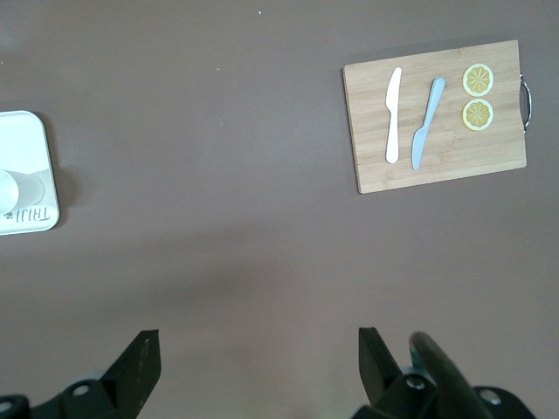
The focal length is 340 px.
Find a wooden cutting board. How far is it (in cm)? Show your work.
Location: (457, 152)
Edge pixels: (351, 129), (519, 104)
Size in the image = √((519 - 351)² + (129 - 104)²) = 170 px
Real size ≈ 33.4 cm
Depth = focal length · real size / size in the image = 340 · 33.4 / 170 = 66.8 cm
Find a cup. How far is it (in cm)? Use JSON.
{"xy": [22, 189], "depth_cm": 56.6}
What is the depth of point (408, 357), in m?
0.691
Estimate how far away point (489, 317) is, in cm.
69.5
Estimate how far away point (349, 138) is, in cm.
64.7
